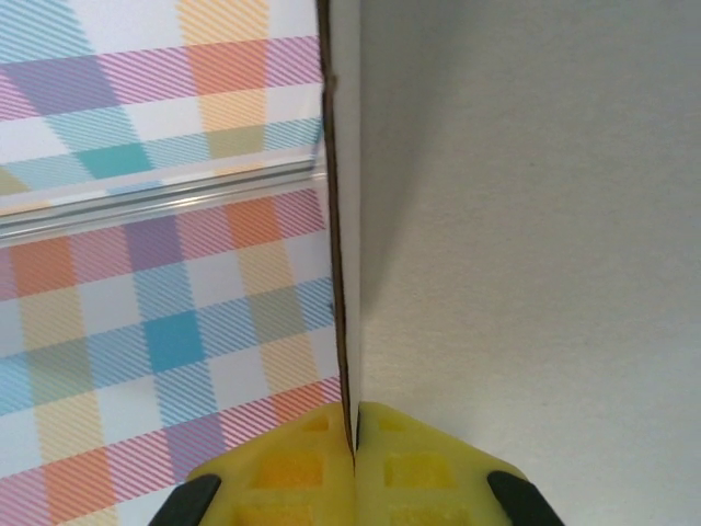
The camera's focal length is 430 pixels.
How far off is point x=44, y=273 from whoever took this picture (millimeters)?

approximately 701 millimeters

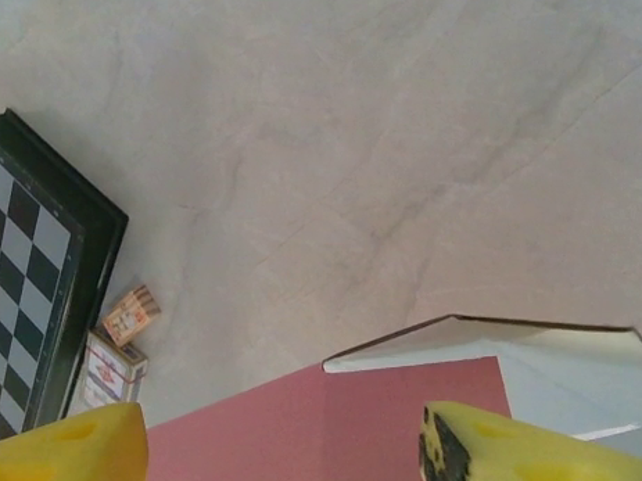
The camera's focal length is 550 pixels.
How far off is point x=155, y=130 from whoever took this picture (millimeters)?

approximately 396 millimeters

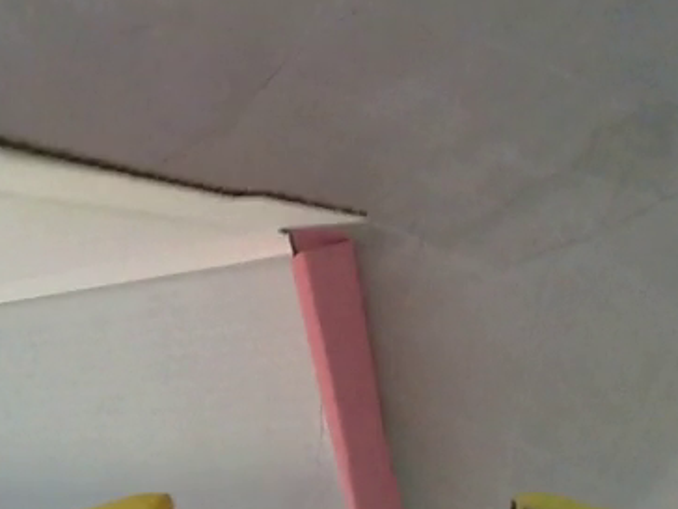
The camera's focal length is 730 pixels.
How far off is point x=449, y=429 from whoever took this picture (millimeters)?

approximately 164 millimeters

